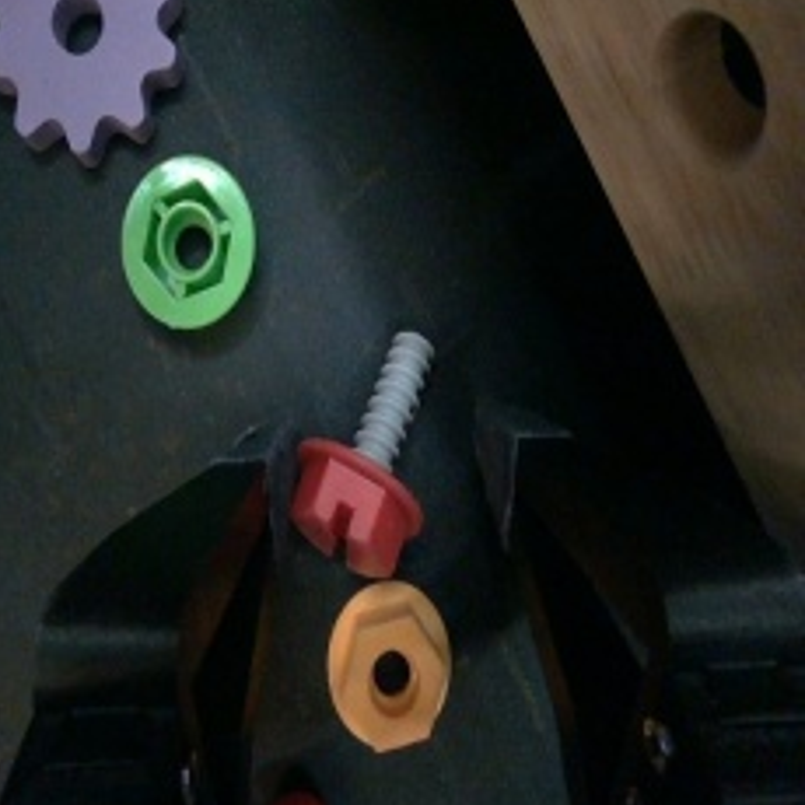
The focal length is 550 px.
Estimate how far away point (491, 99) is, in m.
0.149
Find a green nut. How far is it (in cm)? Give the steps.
Pixel: (187, 243)
Opposite edges: (124, 243), (253, 243)
Size in pixels = 253 - 124 = 129 px
Actual size ≈ 3.1 cm
Distance from the camera = focal length × actual size / size in pixels = 550 × 3.1 / 129 = 13.2 cm
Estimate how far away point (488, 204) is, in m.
0.147
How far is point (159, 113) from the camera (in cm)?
14.4
